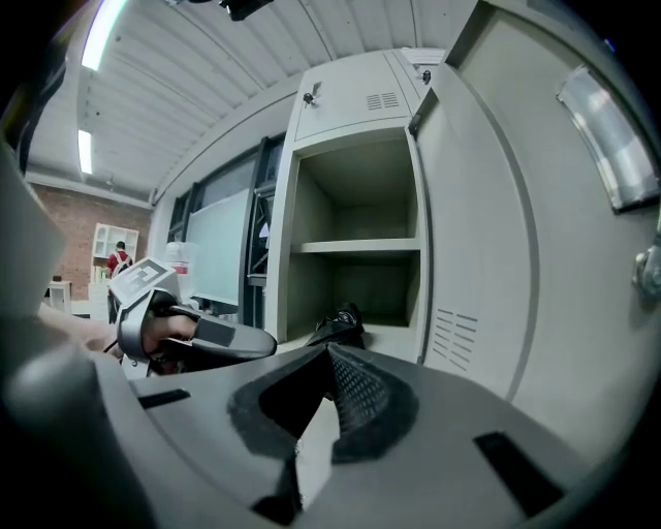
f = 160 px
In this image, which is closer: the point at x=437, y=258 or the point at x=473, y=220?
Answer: The point at x=473, y=220.
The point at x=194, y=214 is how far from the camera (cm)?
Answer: 183.8 cm.
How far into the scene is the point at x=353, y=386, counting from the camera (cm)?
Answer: 7.3 cm.
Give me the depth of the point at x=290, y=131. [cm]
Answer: 31.4 cm.
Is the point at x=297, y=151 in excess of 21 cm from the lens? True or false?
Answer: True.
